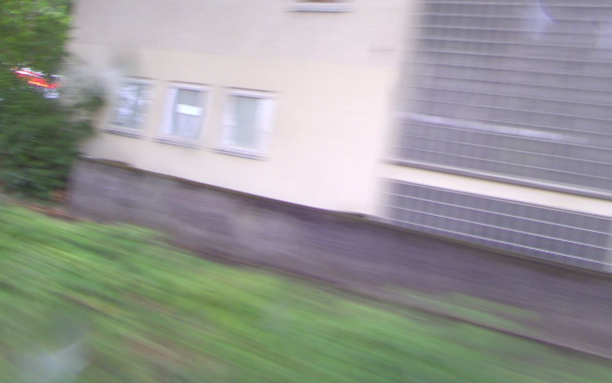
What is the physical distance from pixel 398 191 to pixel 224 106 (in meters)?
3.99

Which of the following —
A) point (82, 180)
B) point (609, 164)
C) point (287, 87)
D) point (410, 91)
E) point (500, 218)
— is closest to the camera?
point (609, 164)

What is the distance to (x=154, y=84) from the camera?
11.4 m

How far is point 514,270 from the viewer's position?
18.4 feet

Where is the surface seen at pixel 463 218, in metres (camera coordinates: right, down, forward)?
(2.48, 0.42, 7.94)

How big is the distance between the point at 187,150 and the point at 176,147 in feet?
0.99

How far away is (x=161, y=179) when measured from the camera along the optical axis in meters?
9.25

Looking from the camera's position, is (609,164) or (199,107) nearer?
(609,164)

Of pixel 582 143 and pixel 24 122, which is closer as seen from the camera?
pixel 582 143

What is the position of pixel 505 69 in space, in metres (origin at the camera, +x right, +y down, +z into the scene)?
(3.10, -1.82, 7.72)

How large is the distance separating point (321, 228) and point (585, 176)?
385cm

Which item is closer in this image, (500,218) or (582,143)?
(582,143)

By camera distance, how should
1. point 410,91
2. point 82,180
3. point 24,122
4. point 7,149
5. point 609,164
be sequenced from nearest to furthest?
1. point 609,164
2. point 410,91
3. point 82,180
4. point 24,122
5. point 7,149

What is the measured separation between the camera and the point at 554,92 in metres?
7.39

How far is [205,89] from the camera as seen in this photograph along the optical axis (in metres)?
10.7

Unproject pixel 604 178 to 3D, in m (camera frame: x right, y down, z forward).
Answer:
(4.22, -0.17, 6.95)

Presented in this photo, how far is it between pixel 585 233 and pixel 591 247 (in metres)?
0.22

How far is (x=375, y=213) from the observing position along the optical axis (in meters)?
8.58

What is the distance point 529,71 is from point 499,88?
0.50m

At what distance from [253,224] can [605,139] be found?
207 inches

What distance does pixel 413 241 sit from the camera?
6.40m

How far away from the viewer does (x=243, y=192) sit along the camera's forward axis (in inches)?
327

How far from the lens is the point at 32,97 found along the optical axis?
11650 mm
